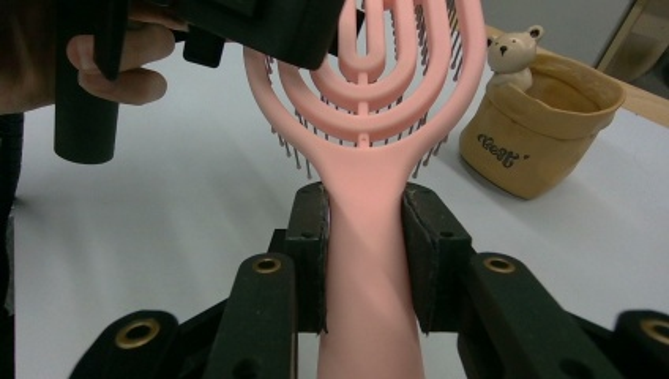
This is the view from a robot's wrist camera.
Tell me if the spot at (368, 75) is nearer to the camera than 4 centimetres. (Y/N) Answer: N
Distance to the spot at (584, 273) exceeds distance to the spot at (393, 232) by how much? Answer: 13.2 centimetres
the spot at (556, 136) or the spot at (220, 89) nearer to camera Answer: the spot at (556, 136)
How far away from the viewer does the spot at (35, 253) sit? Answer: 22.4 centimetres
From the camera's point of view, is the spot at (78, 292) more than 10 centimetres away? (Y/N) Answer: Y
